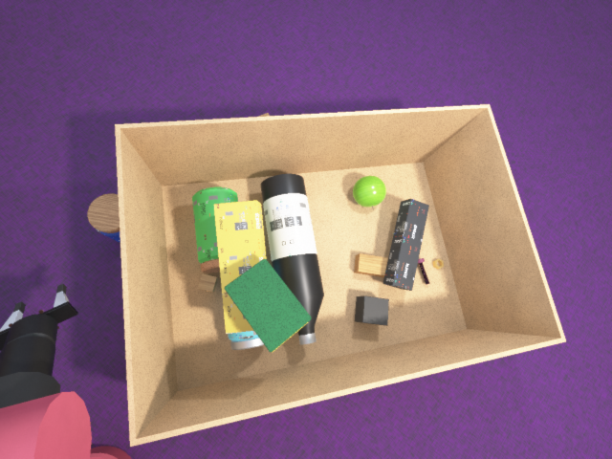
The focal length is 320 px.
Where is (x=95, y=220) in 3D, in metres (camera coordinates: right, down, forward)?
(-0.345, -0.015, 0.524)

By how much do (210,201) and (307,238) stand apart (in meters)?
0.186

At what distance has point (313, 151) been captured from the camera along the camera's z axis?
609 millimetres

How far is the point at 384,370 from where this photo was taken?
465mm

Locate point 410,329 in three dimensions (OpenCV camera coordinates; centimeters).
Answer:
(21.7, 20.7, 66.3)

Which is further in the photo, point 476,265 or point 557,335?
point 476,265

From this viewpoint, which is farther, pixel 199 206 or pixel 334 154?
pixel 334 154

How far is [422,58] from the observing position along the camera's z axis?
84.4 cm

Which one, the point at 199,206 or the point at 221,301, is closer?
the point at 199,206

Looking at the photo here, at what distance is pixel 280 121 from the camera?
49.0 cm

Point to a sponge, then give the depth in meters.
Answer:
[268, 304], 0.436 meters

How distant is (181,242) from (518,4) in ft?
3.844

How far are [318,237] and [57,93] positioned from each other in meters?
0.615

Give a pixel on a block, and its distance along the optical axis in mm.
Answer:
[372,310], 608 mm

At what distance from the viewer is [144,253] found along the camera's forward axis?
47.7cm

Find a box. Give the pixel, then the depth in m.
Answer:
[406, 245], 0.629 m

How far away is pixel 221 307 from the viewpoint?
611mm

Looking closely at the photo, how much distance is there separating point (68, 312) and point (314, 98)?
0.634 meters

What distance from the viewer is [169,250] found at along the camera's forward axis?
2.033 feet

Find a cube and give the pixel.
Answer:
[207, 283]

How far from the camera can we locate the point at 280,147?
57.2 cm
